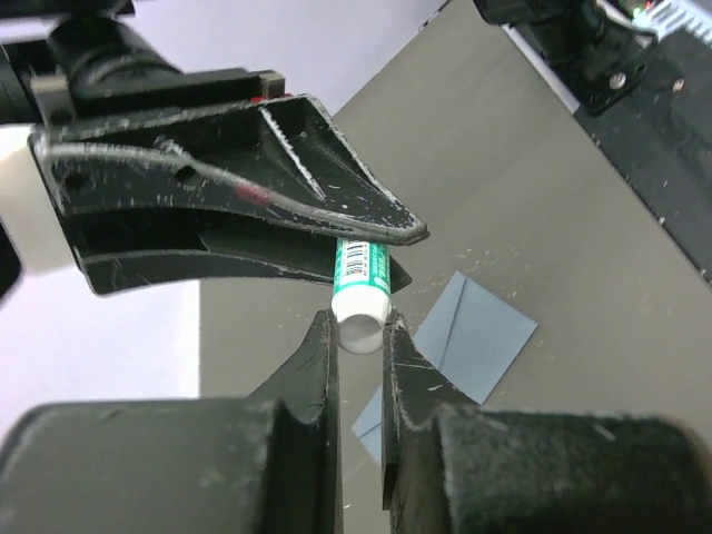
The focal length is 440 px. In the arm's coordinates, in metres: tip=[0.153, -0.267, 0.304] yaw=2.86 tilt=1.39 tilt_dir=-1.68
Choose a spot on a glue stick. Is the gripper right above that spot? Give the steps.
Glue stick: pixel (362, 273)
Where the gripper would land: (629, 408)
Error right in the image ≈ 0.012 m, ignoring height (the point only appears left of the landing spot because of the viewpoint)
Error up in the image ≈ 0.011 m
Image right, in the arm's axes = (cos(yaw), sin(yaw)) = (cos(2.86), sin(2.86)) = (-0.961, 0.278)
Image up, in the arm's axes = (-sin(yaw), cos(yaw)) = (-0.278, -0.961)
Move = error right × image right + error up × image up = 0.012 × (-0.961, 0.278) + 0.011 × (-0.278, -0.961) = (-0.015, -0.007) m
New position = tip + move = (0.153, -0.267) + (-0.015, -0.007) = (0.138, -0.274) m
Length of the move = √((-0.015)² + (-0.007)²) = 0.017 m
Lined up (within 0.02 m)? 0.017 < 0.02, so yes
